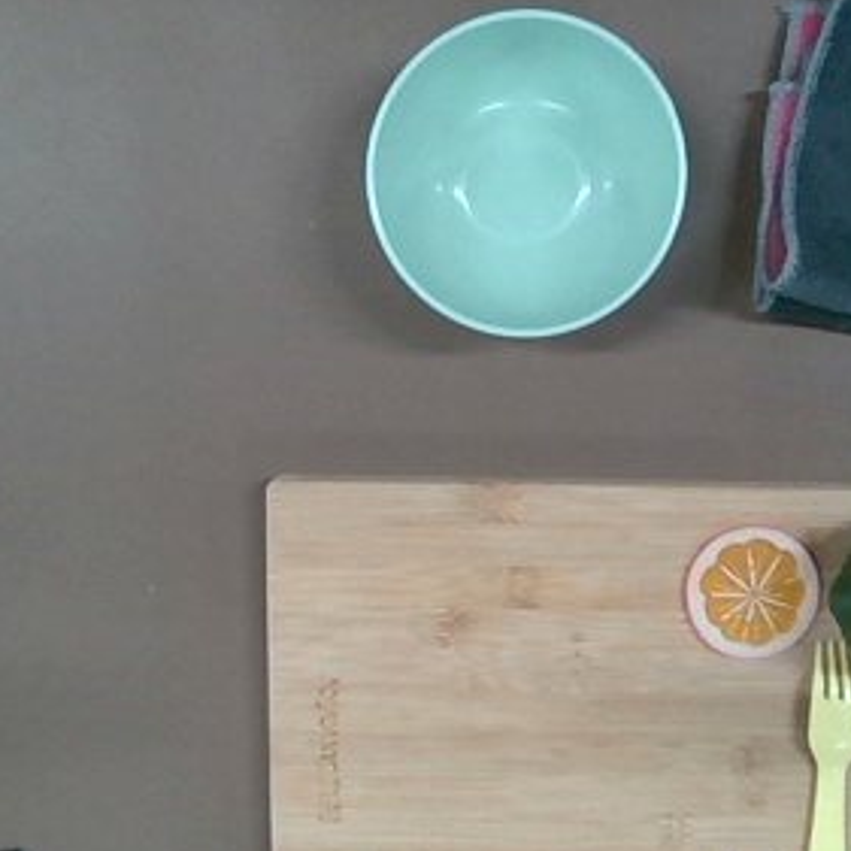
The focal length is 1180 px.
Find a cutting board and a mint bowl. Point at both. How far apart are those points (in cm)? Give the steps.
Cutting board: at (519, 761), depth ≈ 51.8 cm
Mint bowl: at (525, 146), depth ≈ 47.4 cm
Gap in the image plane ≈ 26.0 cm
Depth gap = 51.8 - 47.4 = 4.4 cm
Distance = sqrt(gap in the image plane^2 + depth gap^2) = sqrt(26.0^2 + 4.4^2) = 26.4 cm
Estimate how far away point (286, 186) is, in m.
0.49
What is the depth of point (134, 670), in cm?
52.8
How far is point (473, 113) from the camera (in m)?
0.47
